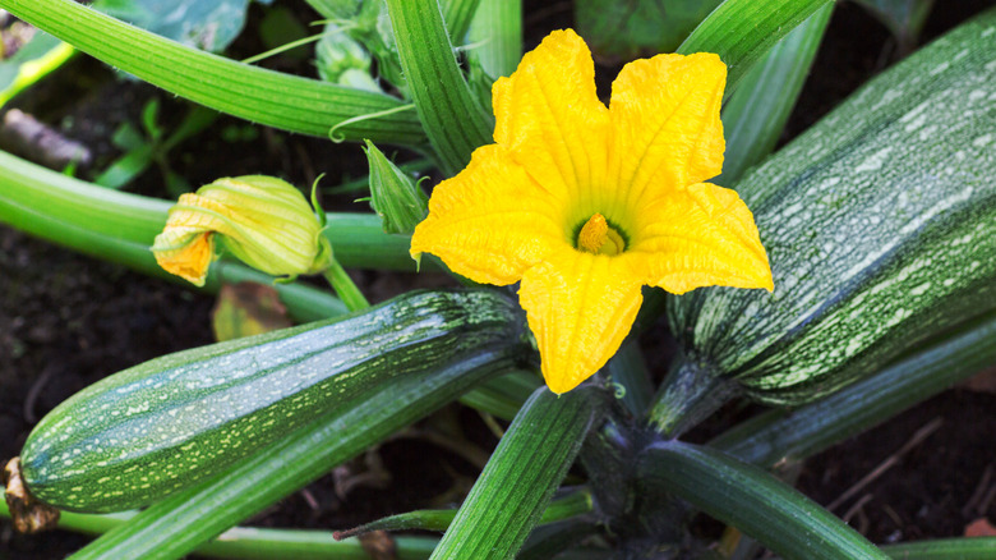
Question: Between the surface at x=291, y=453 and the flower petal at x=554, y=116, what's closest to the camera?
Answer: The flower petal at x=554, y=116

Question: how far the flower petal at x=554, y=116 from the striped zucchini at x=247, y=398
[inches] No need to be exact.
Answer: About 7 inches

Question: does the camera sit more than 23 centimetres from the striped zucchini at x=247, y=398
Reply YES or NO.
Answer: YES

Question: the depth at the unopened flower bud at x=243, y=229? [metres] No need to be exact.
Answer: About 0.57 metres

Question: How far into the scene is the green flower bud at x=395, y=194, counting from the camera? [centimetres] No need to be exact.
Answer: About 53 centimetres

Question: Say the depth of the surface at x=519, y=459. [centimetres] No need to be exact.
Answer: About 54 centimetres

